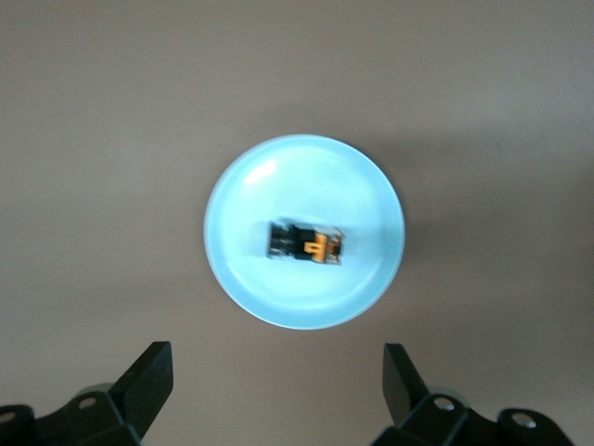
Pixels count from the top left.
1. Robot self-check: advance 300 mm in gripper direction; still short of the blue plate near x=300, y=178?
no
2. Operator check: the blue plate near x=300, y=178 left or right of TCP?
right
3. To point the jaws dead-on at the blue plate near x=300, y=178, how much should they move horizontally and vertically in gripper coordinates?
10 mm right, then 92 mm up
